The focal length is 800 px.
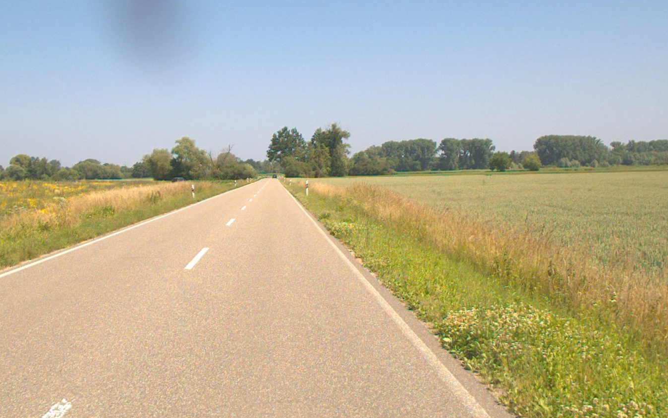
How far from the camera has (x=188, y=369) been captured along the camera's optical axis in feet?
21.1

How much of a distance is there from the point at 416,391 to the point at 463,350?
146 cm

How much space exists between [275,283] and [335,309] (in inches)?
92.8

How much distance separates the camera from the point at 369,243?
53.5 ft

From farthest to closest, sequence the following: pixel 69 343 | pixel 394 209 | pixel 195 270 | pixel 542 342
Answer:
pixel 394 209 → pixel 195 270 → pixel 69 343 → pixel 542 342

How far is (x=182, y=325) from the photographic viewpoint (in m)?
8.46

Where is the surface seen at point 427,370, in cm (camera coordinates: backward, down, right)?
(-649, 122, 74)

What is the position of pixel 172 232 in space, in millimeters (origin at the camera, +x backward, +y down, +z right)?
(-21841, 621, -4432)

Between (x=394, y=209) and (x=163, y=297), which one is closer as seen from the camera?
(x=163, y=297)

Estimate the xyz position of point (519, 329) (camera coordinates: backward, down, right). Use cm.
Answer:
(-716, 100, 162)

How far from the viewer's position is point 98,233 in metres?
21.1

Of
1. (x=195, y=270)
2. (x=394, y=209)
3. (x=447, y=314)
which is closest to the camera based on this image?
(x=447, y=314)

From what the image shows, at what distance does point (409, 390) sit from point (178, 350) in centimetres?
226

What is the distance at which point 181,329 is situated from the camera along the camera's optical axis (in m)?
8.09

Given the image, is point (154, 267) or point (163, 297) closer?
point (163, 297)

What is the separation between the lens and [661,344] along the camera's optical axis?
6.44 metres

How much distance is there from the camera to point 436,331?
8214mm

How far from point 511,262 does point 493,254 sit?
1.37 m

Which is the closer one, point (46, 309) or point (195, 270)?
point (46, 309)

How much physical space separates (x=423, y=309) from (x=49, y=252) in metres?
9.73

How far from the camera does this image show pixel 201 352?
7.02 meters

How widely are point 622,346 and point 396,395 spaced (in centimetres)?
173

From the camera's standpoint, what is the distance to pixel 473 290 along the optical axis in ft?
29.9
